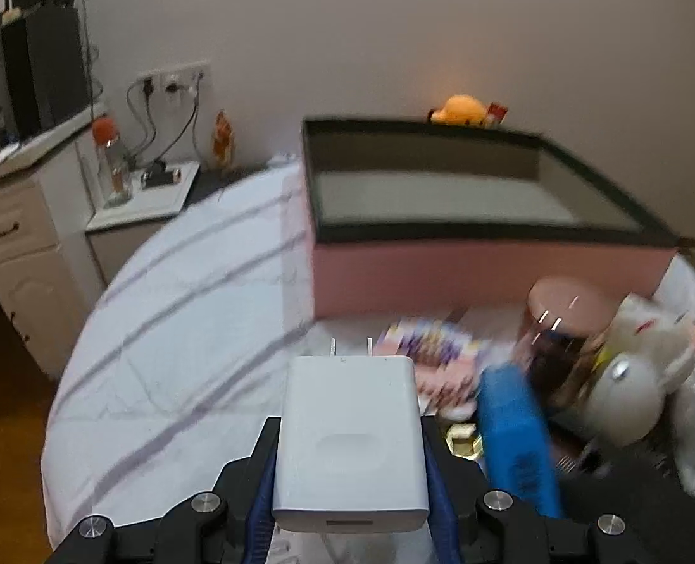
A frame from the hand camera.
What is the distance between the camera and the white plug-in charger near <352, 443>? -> Around 9 cm.
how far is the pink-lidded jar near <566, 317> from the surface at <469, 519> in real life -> Around 12 cm.
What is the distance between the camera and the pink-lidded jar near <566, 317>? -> Around 16 cm.
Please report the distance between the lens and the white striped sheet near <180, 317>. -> Around 21 cm.
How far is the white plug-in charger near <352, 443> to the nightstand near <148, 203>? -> Around 109 cm.
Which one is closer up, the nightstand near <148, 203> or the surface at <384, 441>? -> The surface at <384, 441>.
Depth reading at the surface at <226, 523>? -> Around 7 cm.
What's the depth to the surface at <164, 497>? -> Around 13 cm.
